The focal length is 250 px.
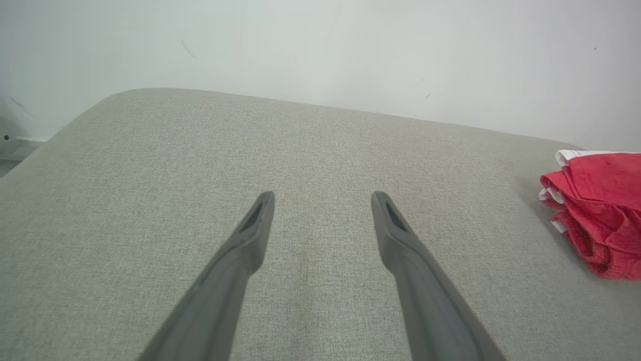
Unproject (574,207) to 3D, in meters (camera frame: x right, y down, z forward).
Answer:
(0.281, 0.038, 0.254)

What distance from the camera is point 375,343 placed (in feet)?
0.57

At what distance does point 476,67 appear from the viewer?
56.6 centimetres

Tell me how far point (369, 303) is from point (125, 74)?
26.73 inches

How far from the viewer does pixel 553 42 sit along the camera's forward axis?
0.53 metres

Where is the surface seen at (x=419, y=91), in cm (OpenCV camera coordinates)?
(24.9, -20.0, 59.8)

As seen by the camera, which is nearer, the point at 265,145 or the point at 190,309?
the point at 190,309

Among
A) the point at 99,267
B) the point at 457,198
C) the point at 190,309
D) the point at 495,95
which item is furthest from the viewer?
the point at 495,95

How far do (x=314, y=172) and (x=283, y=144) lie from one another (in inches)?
2.50

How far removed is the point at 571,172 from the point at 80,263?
0.48 meters

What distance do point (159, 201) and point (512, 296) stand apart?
334mm

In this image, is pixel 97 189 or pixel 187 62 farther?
pixel 187 62

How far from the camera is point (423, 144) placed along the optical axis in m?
0.37

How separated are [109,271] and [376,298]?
20.4 cm

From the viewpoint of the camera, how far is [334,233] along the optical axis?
0.23 m

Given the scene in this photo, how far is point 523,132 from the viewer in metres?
0.68

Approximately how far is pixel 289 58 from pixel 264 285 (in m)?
0.49

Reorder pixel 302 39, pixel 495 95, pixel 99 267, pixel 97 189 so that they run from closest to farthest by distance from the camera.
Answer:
pixel 99 267
pixel 97 189
pixel 302 39
pixel 495 95

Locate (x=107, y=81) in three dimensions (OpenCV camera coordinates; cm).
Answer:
(-48.9, -21.2, 54.9)

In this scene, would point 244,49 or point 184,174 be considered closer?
point 184,174

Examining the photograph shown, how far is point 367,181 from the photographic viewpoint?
281mm

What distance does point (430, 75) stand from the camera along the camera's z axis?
1.884 feet

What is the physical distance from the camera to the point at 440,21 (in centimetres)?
50.2
